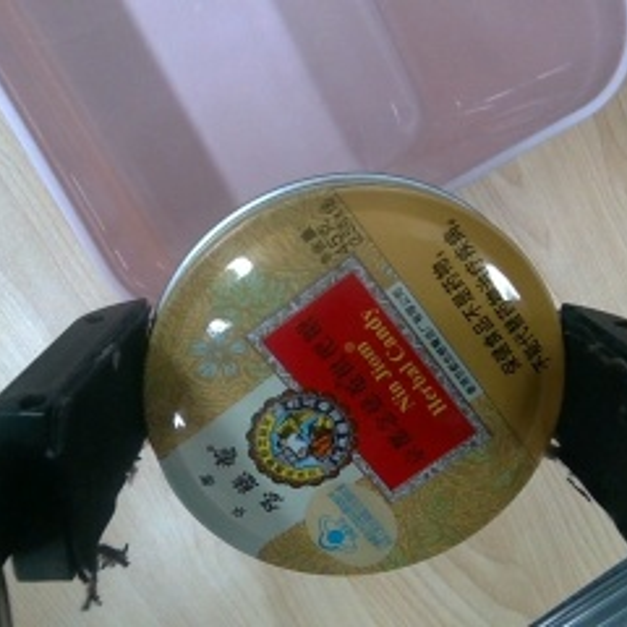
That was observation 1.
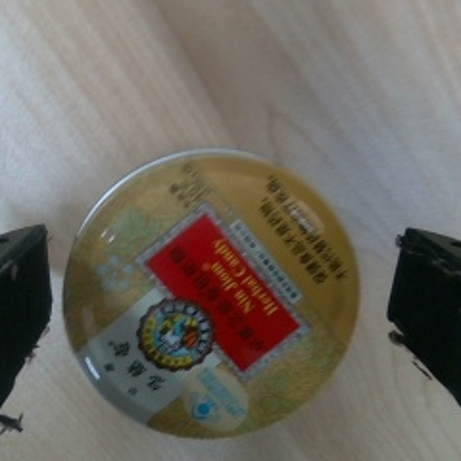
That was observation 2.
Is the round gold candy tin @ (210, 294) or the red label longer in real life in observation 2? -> The round gold candy tin
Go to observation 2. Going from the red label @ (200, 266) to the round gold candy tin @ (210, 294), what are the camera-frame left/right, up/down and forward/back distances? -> Right 0.2 cm / down 0.7 cm / forward 0.2 cm
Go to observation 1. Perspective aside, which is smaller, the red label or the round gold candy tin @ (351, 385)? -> The red label
